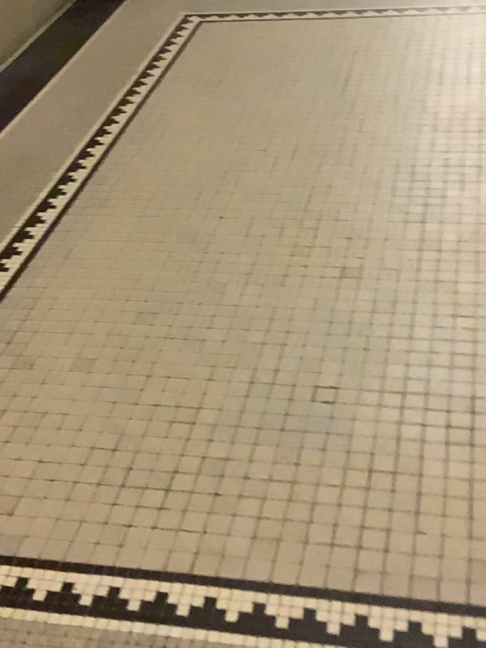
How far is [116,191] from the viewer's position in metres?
2.76

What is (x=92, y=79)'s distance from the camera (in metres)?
3.50

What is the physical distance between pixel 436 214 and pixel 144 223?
76 cm

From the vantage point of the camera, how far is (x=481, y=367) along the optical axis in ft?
6.50

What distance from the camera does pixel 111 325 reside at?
7.30 feet

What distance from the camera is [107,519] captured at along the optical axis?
1749mm

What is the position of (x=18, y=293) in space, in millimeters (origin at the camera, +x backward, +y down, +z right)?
(-2375, -75, -540)

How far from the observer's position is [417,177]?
266 cm

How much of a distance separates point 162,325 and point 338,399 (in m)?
0.47

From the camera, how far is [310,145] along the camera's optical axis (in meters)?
2.88

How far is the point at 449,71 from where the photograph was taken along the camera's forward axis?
3.25m

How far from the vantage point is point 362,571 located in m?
1.60

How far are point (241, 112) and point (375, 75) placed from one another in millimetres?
511

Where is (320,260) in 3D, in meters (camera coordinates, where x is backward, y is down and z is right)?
(-2.36, -0.15, 0.19)

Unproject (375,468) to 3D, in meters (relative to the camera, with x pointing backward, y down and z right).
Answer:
(-1.79, 0.26, 0.24)
